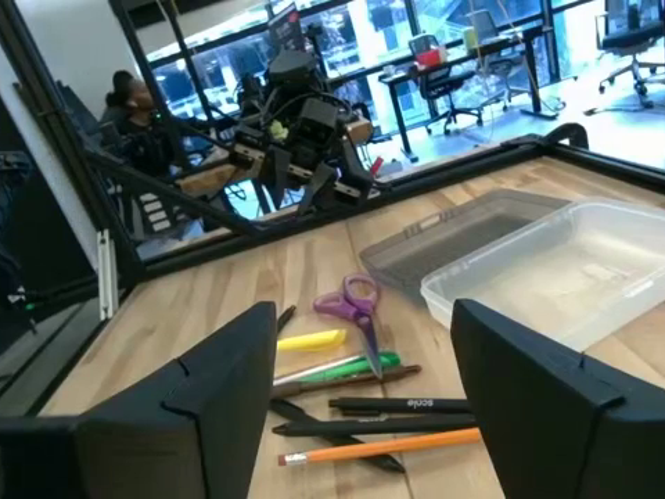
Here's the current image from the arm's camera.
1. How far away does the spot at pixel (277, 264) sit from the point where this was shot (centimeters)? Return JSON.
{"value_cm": 66.9}
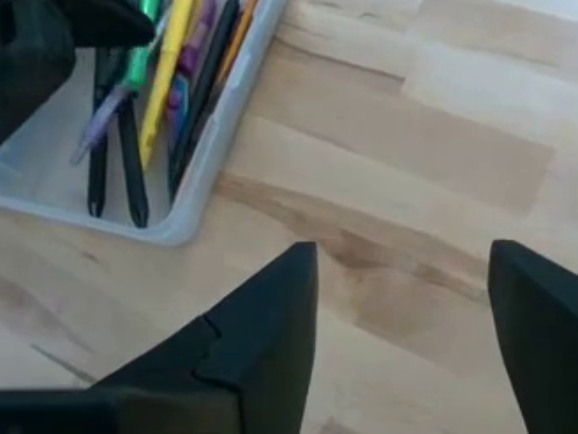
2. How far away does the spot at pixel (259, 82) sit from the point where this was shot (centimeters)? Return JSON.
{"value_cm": 36.9}
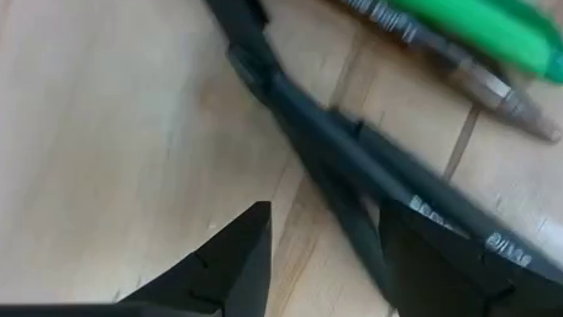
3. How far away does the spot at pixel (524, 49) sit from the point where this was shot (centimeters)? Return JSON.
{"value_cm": 11.4}
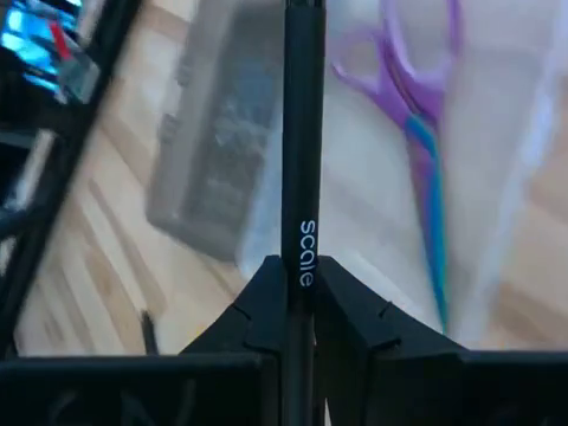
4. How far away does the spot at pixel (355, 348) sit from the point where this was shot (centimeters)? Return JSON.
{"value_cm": 6.7}
